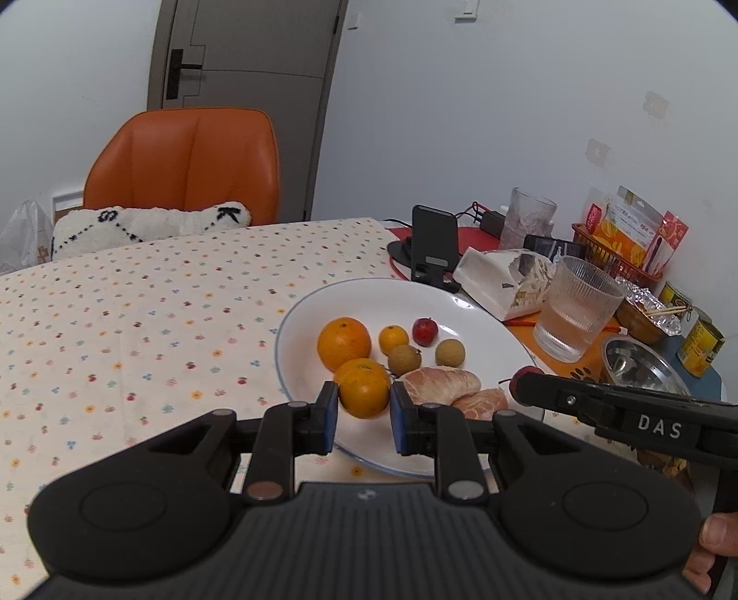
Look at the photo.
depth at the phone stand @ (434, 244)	42.0 centimeters.
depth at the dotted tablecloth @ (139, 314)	27.3 centimeters.
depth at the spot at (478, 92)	82.6 centimeters.
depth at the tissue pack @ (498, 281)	35.7 centimeters.
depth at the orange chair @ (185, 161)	63.2 centimeters.
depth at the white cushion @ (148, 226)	56.0 centimeters.
